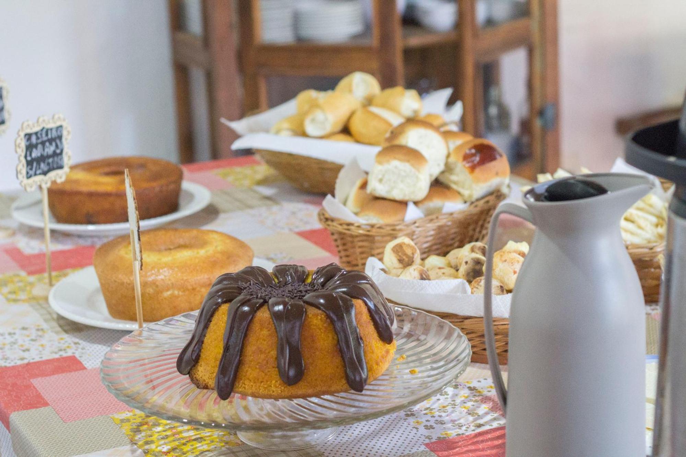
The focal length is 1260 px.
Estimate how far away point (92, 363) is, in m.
1.37
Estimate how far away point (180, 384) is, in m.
1.18
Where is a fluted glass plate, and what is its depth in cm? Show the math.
Position in the image: (201, 407)
Edge pixels: (105, 385), (462, 372)
Apparent span = sqrt((462 - 105)**2 + (385 - 372)**2) = 357 px
Actual span ~ 32.9 cm
Distance from the camera = focal length * actual span / apparent span = 1260 * 32.9 / 357 = 116.1 cm
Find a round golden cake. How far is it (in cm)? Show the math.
Position in the image: (290, 333)
Edge pixels: (187, 344), (393, 321)
Apparent span = sqrt((393 - 187)**2 + (344 - 321)**2) = 207 px
Actual span ~ 19.1 cm
Distance from the camera = focal length * actual span / apparent span = 1260 * 19.1 / 207 = 116.3 cm
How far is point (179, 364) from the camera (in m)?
1.19
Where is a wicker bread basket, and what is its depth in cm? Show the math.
Position in the image: (416, 230)
Edge pixels: (334, 243), (489, 219)
Apparent span = sqrt((489 - 334)**2 + (243 - 219)**2) = 157 px
Actual span ~ 19.2 cm
Distance from the camera = focal length * actual span / apparent span = 1260 * 19.2 / 157 = 154.1 cm
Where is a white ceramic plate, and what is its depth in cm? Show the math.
Position in the image: (90, 300)
Edge pixels: (51, 306), (271, 267)
Apparent span = sqrt((271 - 51)**2 + (306 - 267)**2) = 223 px
Actual span ~ 26.5 cm
Distance from the camera = focal length * actual span / apparent span = 1260 * 26.5 / 223 = 149.7 cm
